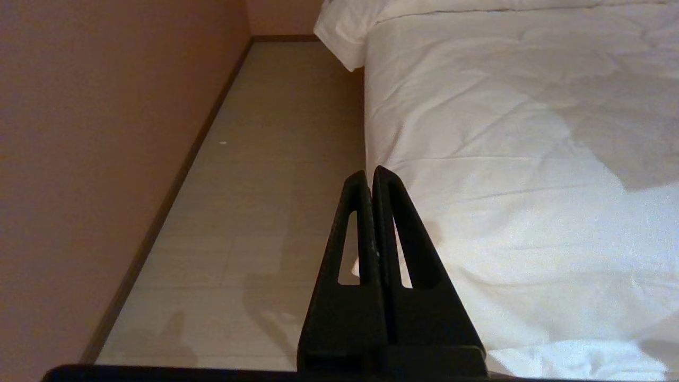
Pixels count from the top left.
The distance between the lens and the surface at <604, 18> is 38.0 inches.
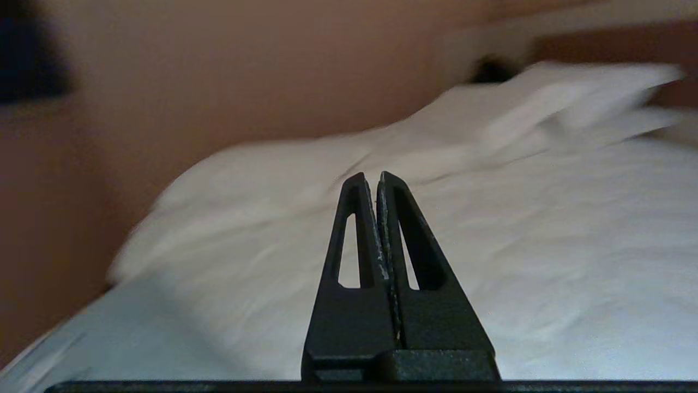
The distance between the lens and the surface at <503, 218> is 40.5 inches.
